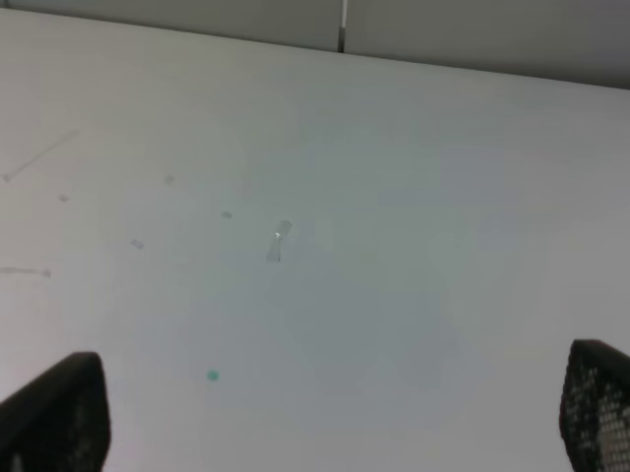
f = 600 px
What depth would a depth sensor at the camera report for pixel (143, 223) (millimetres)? 489 mm.
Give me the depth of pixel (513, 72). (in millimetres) 665 mm.
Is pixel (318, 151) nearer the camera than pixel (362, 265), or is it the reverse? Pixel (362, 265).
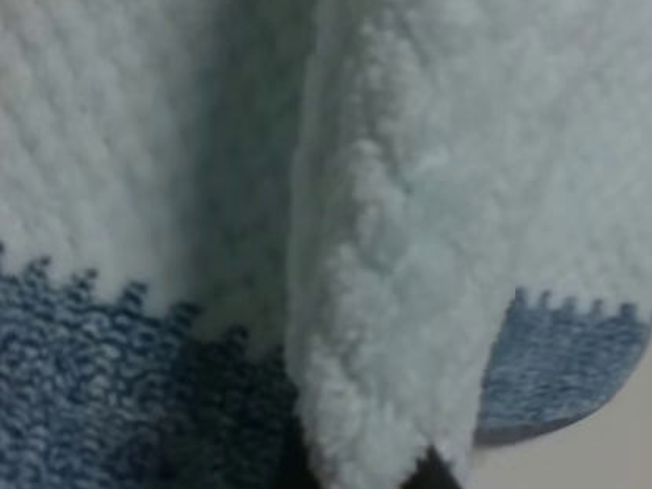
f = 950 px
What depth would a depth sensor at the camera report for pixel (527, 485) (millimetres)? 260 mm.
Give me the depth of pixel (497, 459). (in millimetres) 254 mm.
